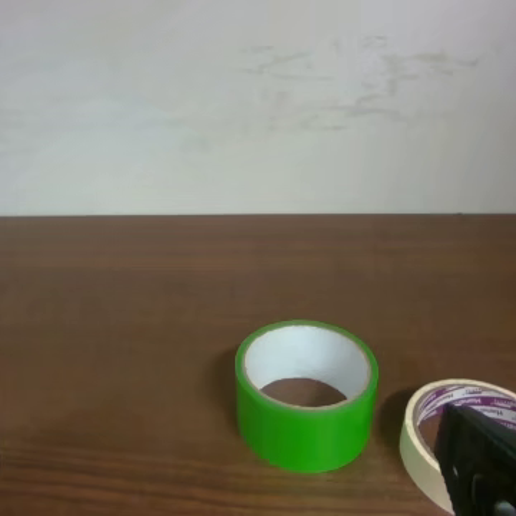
Is the green tape roll @ (x=307, y=439) or the white tape roll @ (x=492, y=400) nearer my end effector?
=> green tape roll
